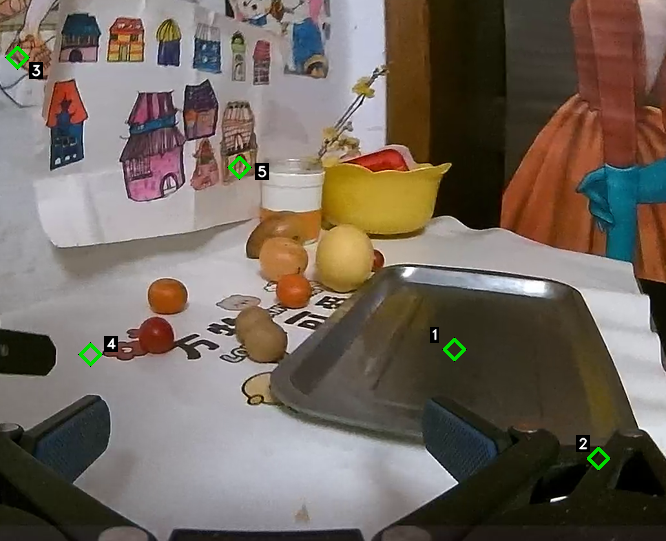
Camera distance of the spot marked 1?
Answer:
34.3 cm
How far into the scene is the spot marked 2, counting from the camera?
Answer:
7.4 cm
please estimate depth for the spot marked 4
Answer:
29.6 cm
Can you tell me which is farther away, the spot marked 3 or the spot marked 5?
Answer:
the spot marked 5
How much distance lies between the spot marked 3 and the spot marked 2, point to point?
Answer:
44.4 cm
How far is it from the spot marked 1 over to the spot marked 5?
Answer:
36.6 cm
